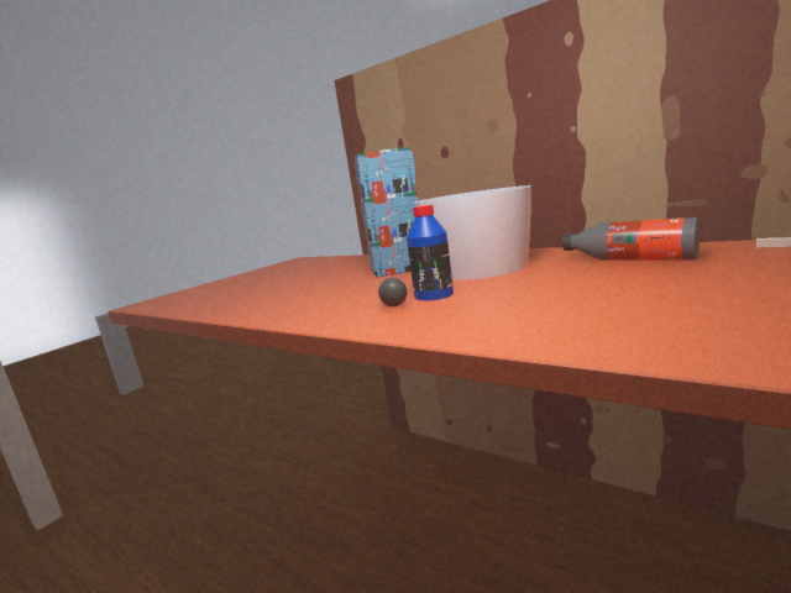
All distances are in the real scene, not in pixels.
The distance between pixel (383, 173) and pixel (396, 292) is 31.1 cm.
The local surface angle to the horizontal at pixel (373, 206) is 90°.
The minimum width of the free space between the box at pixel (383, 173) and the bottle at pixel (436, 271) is 18.4 cm.
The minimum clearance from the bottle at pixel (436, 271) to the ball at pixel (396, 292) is 1.7 cm.
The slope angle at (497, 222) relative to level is 84°.
